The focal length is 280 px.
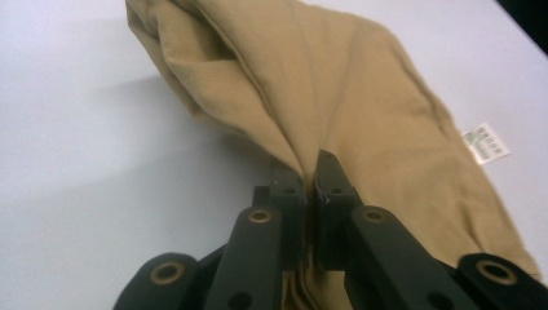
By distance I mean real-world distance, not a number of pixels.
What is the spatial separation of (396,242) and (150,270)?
0.052 metres

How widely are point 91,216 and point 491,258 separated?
12.7 centimetres

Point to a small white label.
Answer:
[486, 142]

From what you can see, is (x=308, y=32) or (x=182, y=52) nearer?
(x=182, y=52)

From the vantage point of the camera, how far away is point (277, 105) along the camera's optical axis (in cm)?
8.9

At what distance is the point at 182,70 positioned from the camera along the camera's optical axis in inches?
3.25

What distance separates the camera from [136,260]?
107mm

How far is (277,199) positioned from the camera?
0.078 metres

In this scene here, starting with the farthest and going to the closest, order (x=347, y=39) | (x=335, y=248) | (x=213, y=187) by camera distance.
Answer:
(x=347, y=39), (x=213, y=187), (x=335, y=248)

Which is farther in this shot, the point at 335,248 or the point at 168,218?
the point at 168,218

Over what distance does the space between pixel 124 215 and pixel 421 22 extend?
315mm

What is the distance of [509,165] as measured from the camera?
0.225 meters

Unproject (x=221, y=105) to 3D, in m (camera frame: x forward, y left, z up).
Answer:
(0.083, 0.016, 0.015)

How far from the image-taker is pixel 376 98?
174 mm

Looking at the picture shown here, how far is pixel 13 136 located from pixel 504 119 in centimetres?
34.8

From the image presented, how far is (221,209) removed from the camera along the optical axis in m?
0.127

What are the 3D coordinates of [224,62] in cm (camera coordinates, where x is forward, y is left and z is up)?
(8.6, 1.5, 2.9)

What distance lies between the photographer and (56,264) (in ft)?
0.321
